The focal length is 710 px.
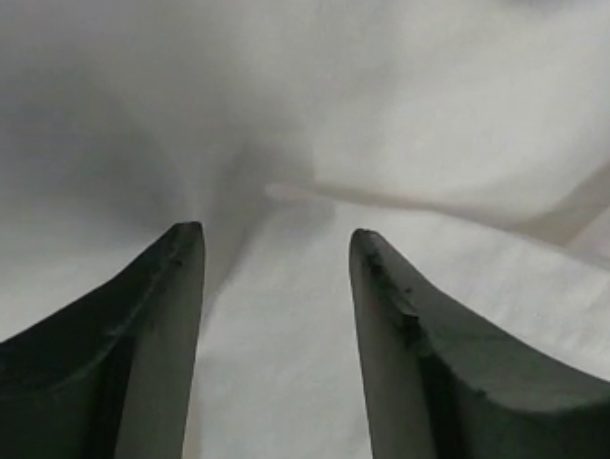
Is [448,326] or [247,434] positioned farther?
[247,434]

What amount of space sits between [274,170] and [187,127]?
2.4 centimetres

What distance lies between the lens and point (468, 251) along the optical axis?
190 mm

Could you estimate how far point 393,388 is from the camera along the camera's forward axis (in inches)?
3.93

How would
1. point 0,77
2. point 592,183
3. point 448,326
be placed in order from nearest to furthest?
point 448,326, point 0,77, point 592,183

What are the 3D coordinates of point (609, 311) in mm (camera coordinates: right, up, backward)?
(84, -22, -203)

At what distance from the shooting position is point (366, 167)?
167 mm

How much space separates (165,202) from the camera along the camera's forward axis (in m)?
0.148

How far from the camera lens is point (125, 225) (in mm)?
147

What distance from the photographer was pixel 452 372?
0.078 m

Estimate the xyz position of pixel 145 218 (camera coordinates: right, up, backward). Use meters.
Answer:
(-0.033, 0.002, -0.148)

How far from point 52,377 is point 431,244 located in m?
0.127

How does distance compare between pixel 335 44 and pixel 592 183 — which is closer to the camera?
pixel 335 44

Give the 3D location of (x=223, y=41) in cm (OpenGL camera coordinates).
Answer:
(-1.6, 3.6, -13.4)

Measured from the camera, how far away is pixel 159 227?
0.493 feet

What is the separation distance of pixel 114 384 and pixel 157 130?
0.073 metres

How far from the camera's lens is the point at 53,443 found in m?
0.056

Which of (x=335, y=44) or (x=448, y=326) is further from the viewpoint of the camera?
(x=335, y=44)

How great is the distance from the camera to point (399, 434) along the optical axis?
0.095 metres

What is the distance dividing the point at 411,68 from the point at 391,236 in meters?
0.044

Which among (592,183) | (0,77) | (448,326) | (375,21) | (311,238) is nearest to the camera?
(448,326)
